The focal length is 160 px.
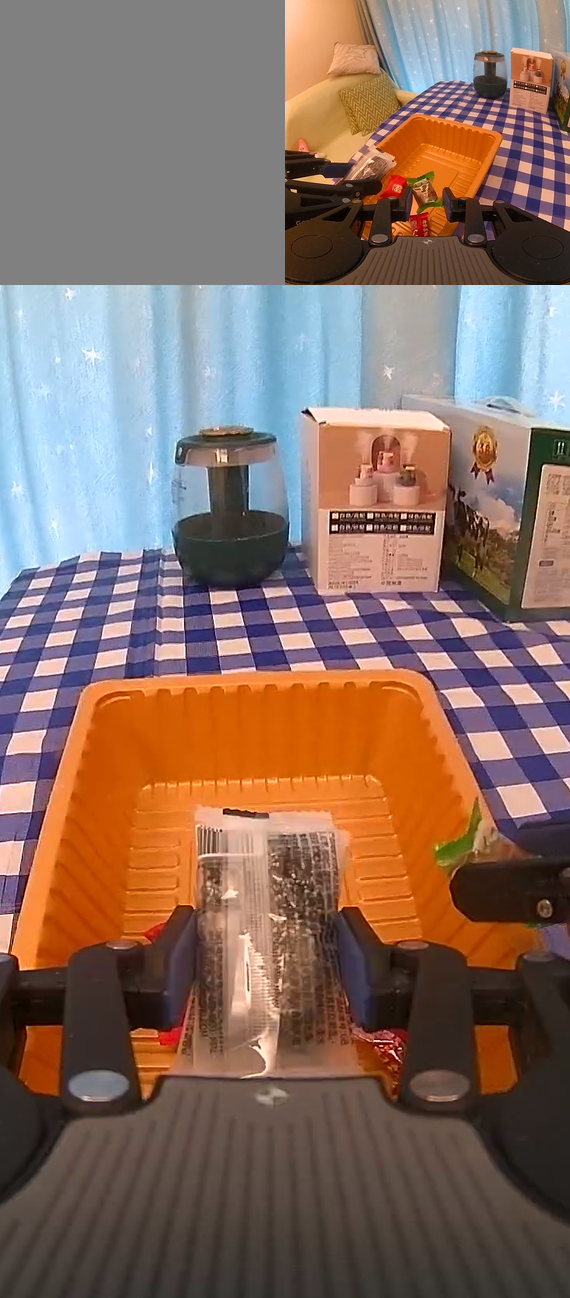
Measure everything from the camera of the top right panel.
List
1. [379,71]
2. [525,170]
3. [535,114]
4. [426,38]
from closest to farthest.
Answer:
1. [525,170]
2. [535,114]
3. [426,38]
4. [379,71]

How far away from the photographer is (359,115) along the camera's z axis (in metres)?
1.113

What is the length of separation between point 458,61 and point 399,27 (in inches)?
21.70

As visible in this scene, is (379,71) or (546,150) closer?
(546,150)

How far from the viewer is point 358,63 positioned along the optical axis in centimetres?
111.6

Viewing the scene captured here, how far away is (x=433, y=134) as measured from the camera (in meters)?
0.373

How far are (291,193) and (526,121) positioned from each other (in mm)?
506

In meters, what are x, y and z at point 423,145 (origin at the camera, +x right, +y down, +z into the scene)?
(-0.011, 0.008, 0.395)

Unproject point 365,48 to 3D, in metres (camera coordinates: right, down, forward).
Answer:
(-0.534, -0.826, 1.189)

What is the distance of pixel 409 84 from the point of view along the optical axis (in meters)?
1.330

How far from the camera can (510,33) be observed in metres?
0.563

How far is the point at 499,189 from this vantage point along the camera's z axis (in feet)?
0.870

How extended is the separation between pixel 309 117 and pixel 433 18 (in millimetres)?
1081

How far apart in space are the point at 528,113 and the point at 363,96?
1.052 metres

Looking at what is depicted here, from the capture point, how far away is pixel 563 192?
219 mm

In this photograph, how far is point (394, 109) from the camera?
1218mm

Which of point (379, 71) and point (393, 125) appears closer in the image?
point (393, 125)

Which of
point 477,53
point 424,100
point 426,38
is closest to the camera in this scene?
point 477,53

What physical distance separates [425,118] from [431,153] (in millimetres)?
80

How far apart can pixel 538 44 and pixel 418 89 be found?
96.5 centimetres

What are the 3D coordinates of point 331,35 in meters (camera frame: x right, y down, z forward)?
(-0.879, -1.003, 1.074)

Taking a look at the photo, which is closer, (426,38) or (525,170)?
(525,170)

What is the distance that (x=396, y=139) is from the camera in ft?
1.138
